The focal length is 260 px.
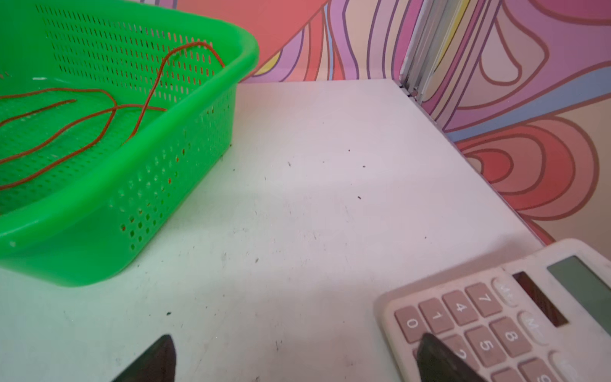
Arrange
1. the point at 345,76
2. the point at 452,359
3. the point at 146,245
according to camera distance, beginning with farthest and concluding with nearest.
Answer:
the point at 345,76, the point at 146,245, the point at 452,359

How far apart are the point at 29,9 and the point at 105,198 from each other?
367 millimetres

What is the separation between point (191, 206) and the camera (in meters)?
0.223

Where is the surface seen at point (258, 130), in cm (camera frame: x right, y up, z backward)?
(-5.8, 6.7, -30.9)

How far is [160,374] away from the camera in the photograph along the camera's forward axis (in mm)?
78

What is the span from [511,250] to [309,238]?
0.171 metres

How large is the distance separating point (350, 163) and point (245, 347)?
0.195m

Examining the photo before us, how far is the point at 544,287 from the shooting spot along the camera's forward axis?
0.567ft

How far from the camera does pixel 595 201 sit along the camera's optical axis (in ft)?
0.825

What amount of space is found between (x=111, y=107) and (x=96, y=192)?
0.790 ft

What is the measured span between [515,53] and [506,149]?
0.103 meters

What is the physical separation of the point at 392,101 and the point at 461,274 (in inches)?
10.17

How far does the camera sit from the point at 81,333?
15.0cm

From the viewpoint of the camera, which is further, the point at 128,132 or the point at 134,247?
the point at 128,132

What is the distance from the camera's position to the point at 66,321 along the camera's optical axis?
0.154 meters

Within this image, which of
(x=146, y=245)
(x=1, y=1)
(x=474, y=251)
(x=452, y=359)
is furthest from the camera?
(x=1, y=1)

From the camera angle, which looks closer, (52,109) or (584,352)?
(584,352)

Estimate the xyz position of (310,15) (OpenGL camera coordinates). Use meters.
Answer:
(0.005, 0.241, -0.387)

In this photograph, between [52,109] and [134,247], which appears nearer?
[134,247]

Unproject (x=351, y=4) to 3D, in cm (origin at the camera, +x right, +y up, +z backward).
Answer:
(6.6, 25.5, -38.9)

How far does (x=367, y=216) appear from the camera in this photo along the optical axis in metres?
0.236

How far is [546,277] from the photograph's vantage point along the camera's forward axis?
0.578ft

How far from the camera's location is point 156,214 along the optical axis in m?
0.180
